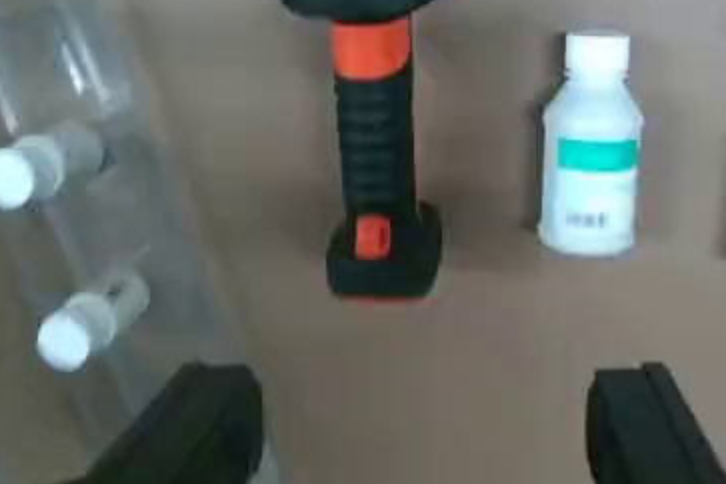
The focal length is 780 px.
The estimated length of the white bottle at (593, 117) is 10.0 cm.
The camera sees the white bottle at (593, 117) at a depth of 34.3 cm.
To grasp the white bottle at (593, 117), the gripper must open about 4.1 cm.
